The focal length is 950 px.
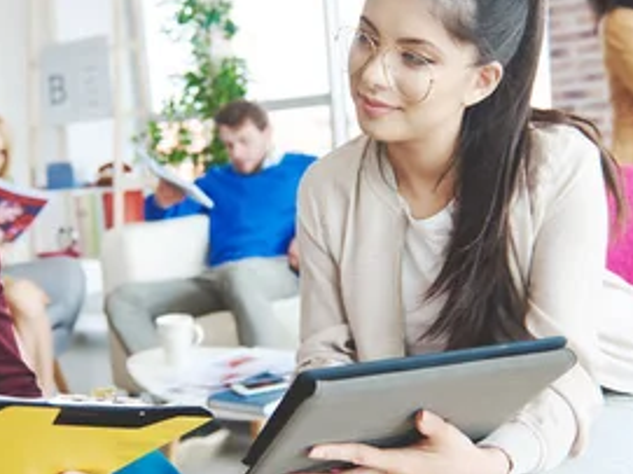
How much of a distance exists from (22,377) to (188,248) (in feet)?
8.50

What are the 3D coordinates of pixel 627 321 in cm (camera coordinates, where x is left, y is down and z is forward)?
(-44, 12, 138)

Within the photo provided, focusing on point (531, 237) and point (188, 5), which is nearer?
point (531, 237)

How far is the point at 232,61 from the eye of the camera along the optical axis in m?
5.93

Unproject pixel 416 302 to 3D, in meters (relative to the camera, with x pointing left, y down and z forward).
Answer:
(-0.14, 0.09, 1.37)

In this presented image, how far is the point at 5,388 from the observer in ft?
4.27

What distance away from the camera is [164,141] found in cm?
630

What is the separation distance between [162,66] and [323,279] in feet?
18.1

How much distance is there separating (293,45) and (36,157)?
179cm

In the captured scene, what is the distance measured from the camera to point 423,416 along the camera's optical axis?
3.31 ft

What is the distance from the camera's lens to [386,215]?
138 centimetres

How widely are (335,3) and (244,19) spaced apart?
78cm

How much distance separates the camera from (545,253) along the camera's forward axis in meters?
1.30

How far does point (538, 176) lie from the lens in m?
1.33

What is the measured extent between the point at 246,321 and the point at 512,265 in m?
2.10

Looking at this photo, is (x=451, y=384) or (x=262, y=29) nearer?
(x=451, y=384)

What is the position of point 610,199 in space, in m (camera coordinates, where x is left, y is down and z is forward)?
(-0.49, -0.06, 1.64)

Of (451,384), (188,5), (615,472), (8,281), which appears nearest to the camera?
(451,384)

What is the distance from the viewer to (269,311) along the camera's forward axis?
3.37 m

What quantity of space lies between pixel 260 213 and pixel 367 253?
2468mm

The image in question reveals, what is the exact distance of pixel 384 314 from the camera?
4.51 feet

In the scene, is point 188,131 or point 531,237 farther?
point 188,131

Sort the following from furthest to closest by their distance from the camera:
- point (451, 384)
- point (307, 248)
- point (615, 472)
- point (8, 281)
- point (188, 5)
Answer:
point (188, 5)
point (8, 281)
point (307, 248)
point (615, 472)
point (451, 384)
